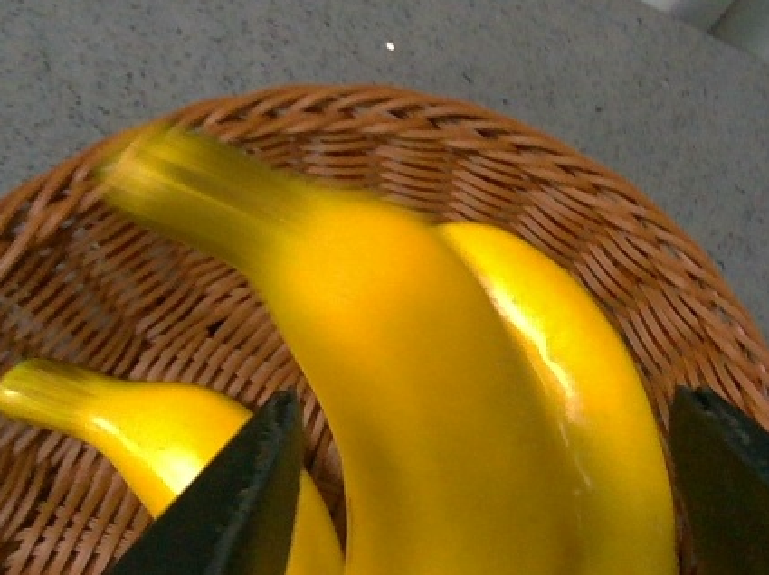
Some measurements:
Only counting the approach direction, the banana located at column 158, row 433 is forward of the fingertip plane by 6.3 cm.
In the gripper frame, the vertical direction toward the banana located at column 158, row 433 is down.
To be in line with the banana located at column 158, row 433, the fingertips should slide 7.3 cm left.
